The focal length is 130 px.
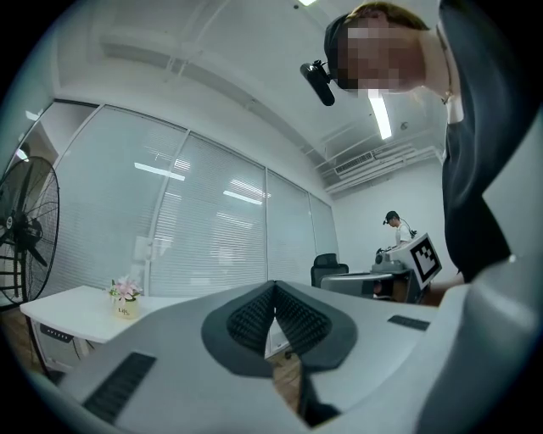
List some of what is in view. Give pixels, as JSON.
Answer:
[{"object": "small flower pot", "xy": [124, 299]}]

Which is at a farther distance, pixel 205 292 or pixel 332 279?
pixel 205 292

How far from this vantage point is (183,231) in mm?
891

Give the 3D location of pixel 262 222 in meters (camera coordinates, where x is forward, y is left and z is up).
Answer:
(1.458, 0.113, -0.056)

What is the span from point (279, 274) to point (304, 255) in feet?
1.838

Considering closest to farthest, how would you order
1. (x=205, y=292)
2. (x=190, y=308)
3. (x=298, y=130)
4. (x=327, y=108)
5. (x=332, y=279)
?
(x=190, y=308) < (x=332, y=279) < (x=205, y=292) < (x=327, y=108) < (x=298, y=130)

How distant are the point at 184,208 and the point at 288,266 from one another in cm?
128.3

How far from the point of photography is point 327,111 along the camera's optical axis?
1.778 metres

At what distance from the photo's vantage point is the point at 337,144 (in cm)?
244.9

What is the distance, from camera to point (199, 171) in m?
1.105

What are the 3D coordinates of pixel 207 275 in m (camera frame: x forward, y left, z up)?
(0.917, 0.524, -0.472)

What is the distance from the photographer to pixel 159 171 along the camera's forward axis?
0.837m

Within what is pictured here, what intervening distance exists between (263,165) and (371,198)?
8.571 feet

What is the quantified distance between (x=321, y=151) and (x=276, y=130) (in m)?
1.106

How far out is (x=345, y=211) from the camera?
9.550ft

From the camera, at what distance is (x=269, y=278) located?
1295 millimetres

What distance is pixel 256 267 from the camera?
1243 millimetres

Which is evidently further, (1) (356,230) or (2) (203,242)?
(1) (356,230)
